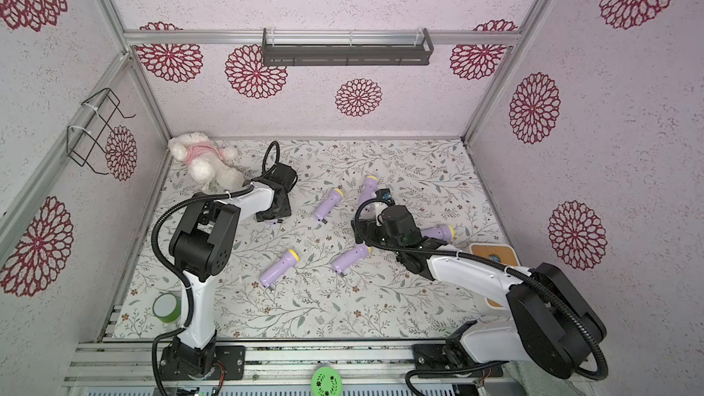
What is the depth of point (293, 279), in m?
0.89
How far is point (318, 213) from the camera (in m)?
0.99
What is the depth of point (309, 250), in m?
0.94
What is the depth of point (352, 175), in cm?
112.9
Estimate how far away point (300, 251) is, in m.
0.94
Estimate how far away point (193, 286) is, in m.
0.57
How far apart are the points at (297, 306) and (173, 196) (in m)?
0.56
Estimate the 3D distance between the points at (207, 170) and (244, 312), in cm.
40.7
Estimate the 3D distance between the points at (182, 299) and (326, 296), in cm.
40.2
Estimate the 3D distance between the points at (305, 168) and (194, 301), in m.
0.65
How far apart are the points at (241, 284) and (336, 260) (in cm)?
27.6
